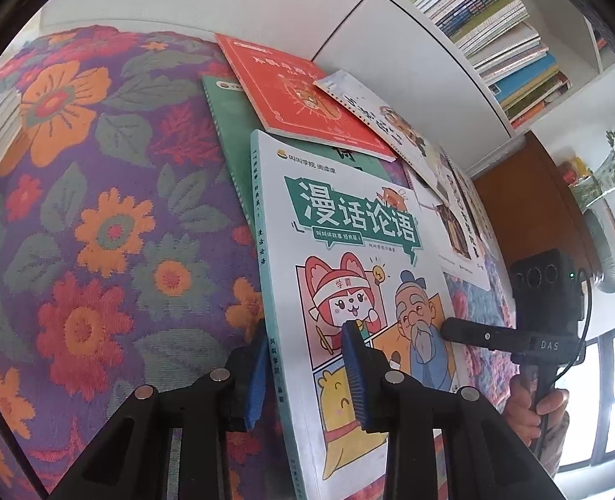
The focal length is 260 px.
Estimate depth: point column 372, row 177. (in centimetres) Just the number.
21.0
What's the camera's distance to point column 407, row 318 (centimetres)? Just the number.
15.7
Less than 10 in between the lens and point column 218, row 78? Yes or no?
Yes.
